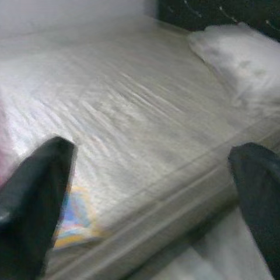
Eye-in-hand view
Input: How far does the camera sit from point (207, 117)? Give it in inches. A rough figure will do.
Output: 32 in
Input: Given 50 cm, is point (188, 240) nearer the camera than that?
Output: nope
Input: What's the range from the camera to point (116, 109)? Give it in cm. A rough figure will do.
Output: 84 cm
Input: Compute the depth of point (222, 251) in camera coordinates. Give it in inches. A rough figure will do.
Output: 35 in
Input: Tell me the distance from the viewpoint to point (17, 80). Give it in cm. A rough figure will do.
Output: 101 cm
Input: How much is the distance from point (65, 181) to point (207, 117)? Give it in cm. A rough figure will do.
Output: 78 cm
